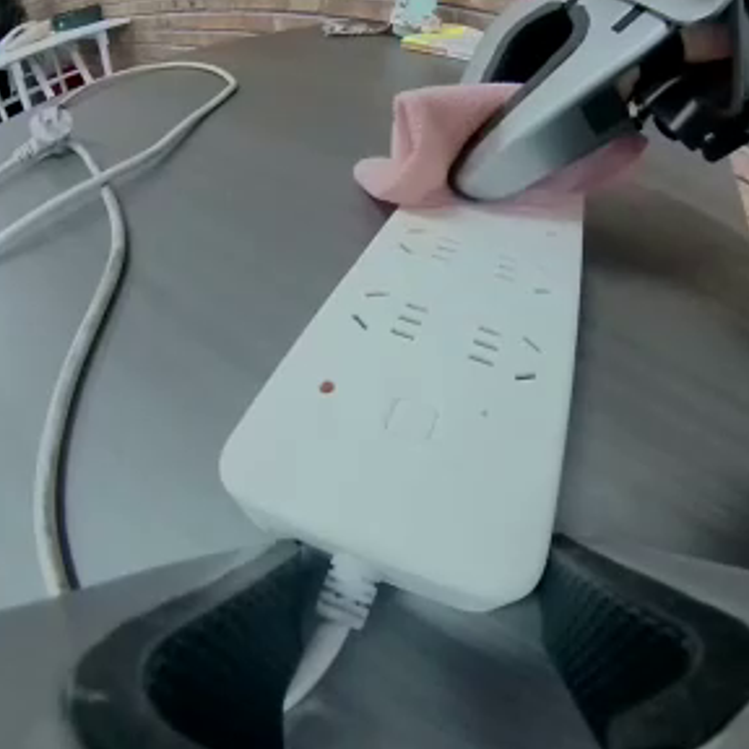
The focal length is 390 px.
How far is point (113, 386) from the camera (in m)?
0.129
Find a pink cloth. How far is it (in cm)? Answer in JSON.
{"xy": [435, 123], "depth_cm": 13.8}
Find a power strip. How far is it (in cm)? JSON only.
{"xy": [401, 440], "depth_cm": 10.0}
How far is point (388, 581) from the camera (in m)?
0.091
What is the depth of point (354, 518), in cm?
8.6
